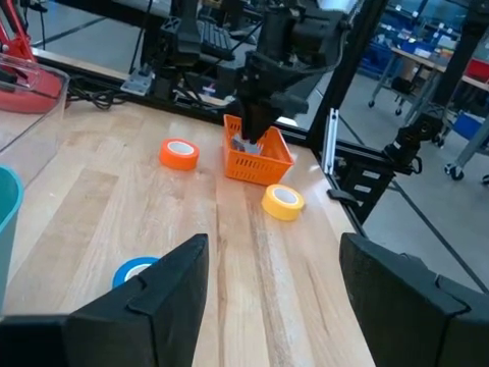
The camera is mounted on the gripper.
The yellow tape near (282, 203) lies to the gripper's right.
Looking down the gripper's axis, the fingertips are behind the orange basket near (262, 169) by 415 mm.
To reach the orange-red tape roll near (180, 152), the hand has to go left.
